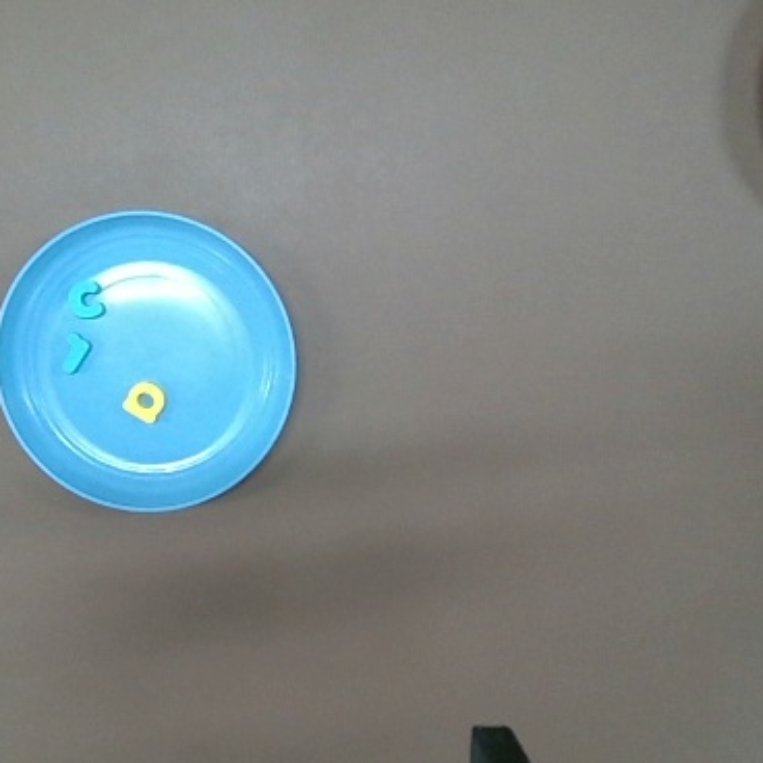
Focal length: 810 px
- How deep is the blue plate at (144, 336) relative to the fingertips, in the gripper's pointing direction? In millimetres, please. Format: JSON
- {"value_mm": 389}
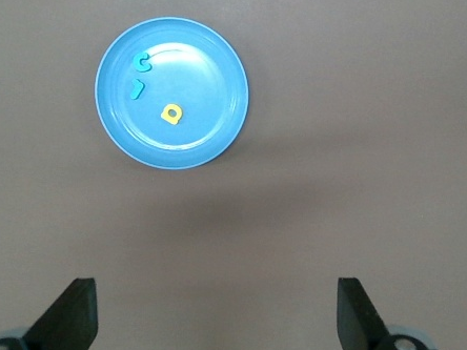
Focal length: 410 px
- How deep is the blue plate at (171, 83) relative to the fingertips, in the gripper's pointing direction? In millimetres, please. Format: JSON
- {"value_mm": 390}
